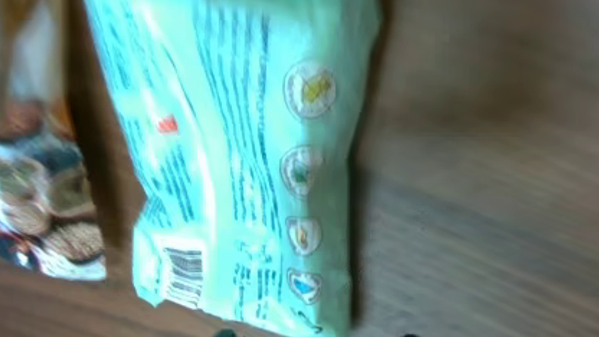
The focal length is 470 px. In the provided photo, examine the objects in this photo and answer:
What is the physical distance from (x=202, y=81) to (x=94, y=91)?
0.07m

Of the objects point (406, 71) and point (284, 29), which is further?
point (406, 71)

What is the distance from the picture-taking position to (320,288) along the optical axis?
0.13 meters

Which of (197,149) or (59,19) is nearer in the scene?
(197,149)

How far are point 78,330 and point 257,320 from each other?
0.12 m

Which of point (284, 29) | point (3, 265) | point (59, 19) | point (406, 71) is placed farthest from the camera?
point (3, 265)

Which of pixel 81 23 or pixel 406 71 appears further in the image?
pixel 81 23

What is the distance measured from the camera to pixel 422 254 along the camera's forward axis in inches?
5.49

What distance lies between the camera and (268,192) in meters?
0.12

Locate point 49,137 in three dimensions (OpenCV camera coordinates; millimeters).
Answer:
(-77, -9, 149)

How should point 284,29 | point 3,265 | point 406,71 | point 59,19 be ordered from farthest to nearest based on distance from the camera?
point 3,265
point 59,19
point 406,71
point 284,29

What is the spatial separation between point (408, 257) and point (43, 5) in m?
0.13

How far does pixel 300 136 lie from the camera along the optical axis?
4.27 inches

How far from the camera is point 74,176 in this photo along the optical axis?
0.520 ft

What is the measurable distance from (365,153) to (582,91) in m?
0.06

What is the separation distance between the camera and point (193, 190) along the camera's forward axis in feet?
0.43

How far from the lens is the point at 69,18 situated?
0.16 metres

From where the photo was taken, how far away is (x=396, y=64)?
0.12m

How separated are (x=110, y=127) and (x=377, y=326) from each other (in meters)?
0.12

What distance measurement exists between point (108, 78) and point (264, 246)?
60mm

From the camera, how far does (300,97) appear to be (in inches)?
4.13

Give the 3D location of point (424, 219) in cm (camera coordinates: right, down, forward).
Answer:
(3.7, 1.5, 13.5)

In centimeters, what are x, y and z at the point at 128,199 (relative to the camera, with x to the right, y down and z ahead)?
(-6.4, 1.2, 17.9)
